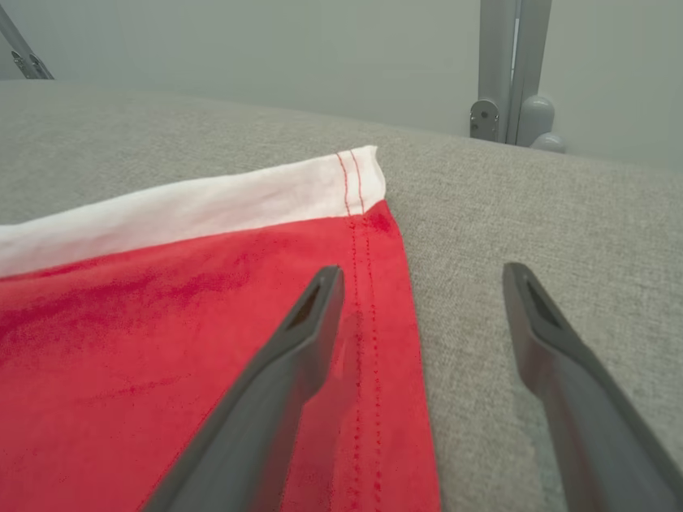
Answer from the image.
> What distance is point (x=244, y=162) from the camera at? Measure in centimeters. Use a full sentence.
The depth of point (x=244, y=162) is 19.2 centimeters.
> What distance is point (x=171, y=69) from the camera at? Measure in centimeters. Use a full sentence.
The depth of point (x=171, y=69) is 69.1 centimeters.
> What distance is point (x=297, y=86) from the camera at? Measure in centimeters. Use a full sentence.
The depth of point (x=297, y=86) is 59.3 centimeters.
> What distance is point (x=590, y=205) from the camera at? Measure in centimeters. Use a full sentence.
The depth of point (x=590, y=205) is 12.7 centimeters.
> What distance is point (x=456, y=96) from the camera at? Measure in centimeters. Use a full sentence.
The depth of point (x=456, y=96) is 48.3 centimeters.
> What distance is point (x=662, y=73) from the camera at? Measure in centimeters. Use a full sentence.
The depth of point (x=662, y=73) is 34.1 centimeters.
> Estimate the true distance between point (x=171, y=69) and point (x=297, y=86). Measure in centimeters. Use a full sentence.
The vector from point (x=171, y=69) to point (x=297, y=86) has a length of 24.1 centimeters.
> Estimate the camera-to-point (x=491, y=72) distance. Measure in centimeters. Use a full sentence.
Point (x=491, y=72) lies at roughly 43.9 centimeters from the camera.
